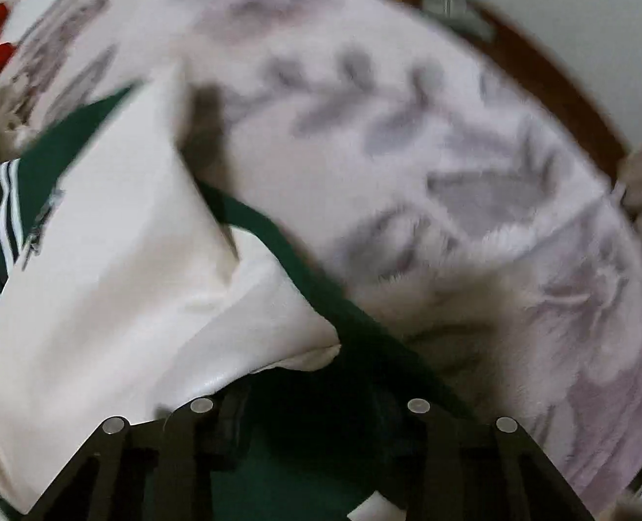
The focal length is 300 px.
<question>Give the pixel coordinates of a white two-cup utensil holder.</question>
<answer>This image doesn't seem to have a white two-cup utensil holder in it.</answer>
<question>How much is the distance from the folded cream sleeve near 114,281 to point 289,302? Answer in a sentence.</question>
<answer>From the folded cream sleeve near 114,281 to point 289,302 it is 8.4 centimeters.</answer>
